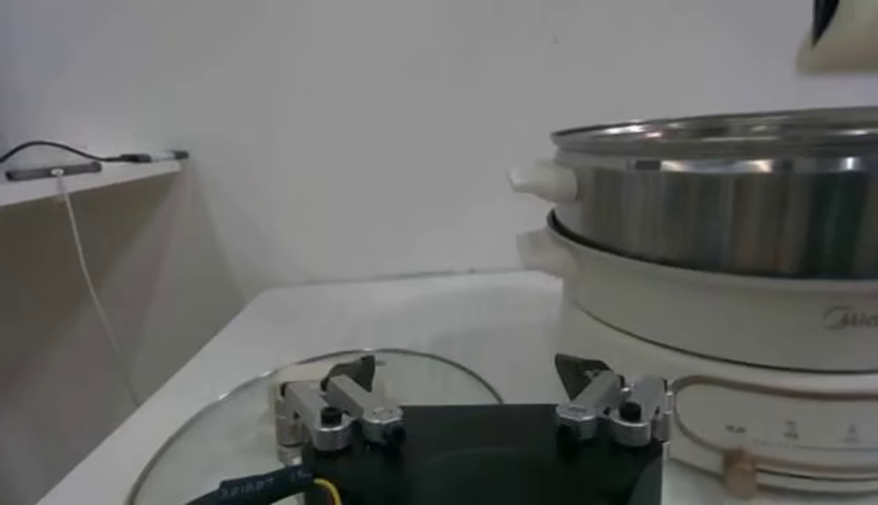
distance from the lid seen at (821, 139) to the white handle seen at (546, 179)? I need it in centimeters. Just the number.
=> 15.6
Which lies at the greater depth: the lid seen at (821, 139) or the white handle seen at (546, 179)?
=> white handle
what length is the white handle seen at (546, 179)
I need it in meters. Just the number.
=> 0.053
